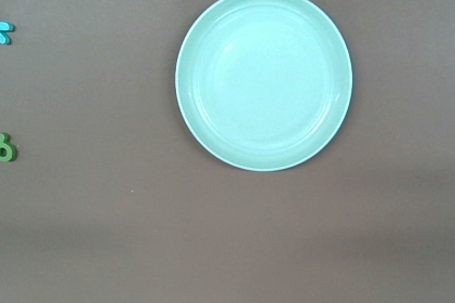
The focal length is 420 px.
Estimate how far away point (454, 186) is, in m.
0.536
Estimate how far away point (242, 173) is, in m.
0.527
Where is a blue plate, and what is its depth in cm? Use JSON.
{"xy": [264, 65], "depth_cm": 48.1}
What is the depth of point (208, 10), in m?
0.443
